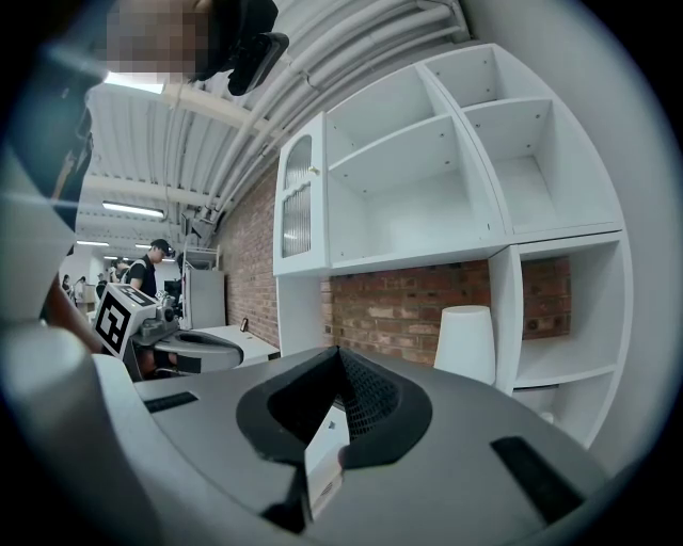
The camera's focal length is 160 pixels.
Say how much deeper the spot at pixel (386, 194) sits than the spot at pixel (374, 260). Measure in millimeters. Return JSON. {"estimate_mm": 235}
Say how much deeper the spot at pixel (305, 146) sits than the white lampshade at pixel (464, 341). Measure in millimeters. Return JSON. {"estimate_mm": 282}
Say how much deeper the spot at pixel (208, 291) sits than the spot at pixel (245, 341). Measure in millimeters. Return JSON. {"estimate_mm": 696}
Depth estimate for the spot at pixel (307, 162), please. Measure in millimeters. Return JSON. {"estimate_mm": 536}
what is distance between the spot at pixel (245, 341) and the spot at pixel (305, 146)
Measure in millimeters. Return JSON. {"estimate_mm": 1540}
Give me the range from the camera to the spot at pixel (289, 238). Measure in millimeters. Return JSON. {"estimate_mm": 577}
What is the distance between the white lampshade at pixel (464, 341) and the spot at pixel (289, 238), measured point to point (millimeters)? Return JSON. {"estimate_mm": 606}
